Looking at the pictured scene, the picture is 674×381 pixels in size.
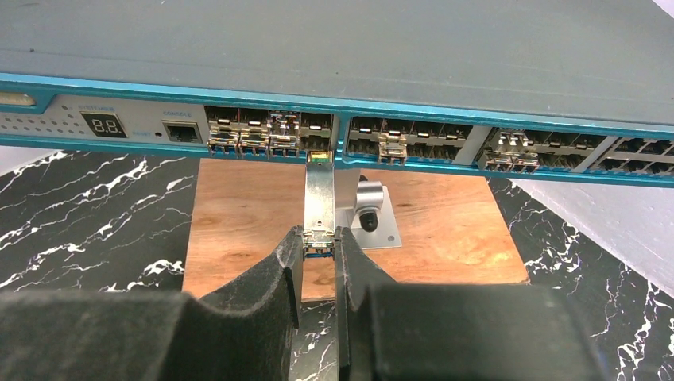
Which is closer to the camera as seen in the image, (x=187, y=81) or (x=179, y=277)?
(x=187, y=81)

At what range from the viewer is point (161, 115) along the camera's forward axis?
15.7cm

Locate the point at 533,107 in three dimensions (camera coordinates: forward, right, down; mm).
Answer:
(159, 91, -40)

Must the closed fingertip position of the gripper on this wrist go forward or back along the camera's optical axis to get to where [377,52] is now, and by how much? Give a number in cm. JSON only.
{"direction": "forward", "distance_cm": 2.4}

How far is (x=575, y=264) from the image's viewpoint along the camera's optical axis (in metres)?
0.491

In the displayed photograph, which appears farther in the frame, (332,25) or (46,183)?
(46,183)

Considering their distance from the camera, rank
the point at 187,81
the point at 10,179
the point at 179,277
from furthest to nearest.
the point at 10,179 → the point at 179,277 → the point at 187,81

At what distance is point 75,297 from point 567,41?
0.251 meters

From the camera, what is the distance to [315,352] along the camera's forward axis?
380 mm

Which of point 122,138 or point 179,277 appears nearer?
point 122,138

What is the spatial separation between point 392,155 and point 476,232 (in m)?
0.370

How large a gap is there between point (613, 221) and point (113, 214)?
69.8 centimetres

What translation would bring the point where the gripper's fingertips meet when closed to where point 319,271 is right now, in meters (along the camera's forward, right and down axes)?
(0.272, -0.015, 0.078)

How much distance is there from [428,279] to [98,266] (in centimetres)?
40.0

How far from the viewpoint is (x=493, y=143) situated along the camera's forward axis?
16.4 cm

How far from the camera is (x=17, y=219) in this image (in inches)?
16.67

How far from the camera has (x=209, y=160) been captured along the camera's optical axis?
499mm

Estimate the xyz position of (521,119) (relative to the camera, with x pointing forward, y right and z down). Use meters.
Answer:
(0.154, 0.083, -0.033)

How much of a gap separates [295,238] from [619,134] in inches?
6.23

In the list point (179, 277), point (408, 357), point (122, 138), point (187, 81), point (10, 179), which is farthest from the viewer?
point (10, 179)

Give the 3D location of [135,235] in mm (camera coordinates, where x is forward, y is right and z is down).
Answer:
(431, -255, 52)

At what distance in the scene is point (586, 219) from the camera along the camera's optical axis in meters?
0.524

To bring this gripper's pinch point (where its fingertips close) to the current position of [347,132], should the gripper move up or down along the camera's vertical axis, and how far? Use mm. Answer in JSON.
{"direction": "up", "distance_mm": 47}

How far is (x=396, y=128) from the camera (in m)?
0.166

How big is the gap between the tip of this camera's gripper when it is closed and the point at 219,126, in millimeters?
69

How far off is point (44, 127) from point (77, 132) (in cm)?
1.4

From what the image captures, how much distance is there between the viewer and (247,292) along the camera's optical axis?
7.7cm
